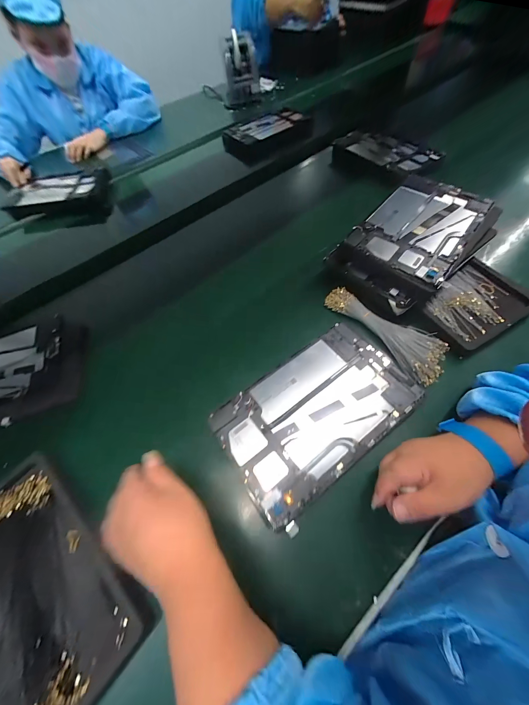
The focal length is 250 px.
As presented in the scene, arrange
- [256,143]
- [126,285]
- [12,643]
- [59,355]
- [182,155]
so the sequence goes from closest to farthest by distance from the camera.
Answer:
[12,643] → [59,355] → [126,285] → [256,143] → [182,155]

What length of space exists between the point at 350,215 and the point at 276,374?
533 millimetres

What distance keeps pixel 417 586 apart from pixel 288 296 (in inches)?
15.67

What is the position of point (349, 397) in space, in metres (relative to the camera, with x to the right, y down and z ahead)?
(0.111, 0.059, 0.319)

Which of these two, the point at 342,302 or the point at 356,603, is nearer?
the point at 356,603

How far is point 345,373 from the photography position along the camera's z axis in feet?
1.102

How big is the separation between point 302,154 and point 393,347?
2.291 feet

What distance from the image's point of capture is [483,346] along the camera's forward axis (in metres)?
0.353

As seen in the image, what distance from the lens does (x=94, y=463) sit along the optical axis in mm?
347

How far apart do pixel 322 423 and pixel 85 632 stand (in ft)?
1.020

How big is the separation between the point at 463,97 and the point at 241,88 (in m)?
0.727

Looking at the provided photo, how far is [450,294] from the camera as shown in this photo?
38.9cm

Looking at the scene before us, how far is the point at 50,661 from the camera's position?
0.225m

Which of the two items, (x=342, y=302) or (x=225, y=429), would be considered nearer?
(x=225, y=429)

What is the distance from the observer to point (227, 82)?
0.900m

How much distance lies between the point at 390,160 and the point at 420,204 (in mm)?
281

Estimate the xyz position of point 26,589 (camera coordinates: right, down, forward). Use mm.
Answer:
(-247, 246, 256)

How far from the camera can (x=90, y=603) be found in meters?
0.248

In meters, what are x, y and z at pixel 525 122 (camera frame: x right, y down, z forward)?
(0.721, -0.635, 0.680)

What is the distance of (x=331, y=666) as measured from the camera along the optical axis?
180 mm

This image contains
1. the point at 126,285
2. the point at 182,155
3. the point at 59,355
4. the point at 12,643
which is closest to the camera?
the point at 12,643

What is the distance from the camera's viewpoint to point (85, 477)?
1.075ft
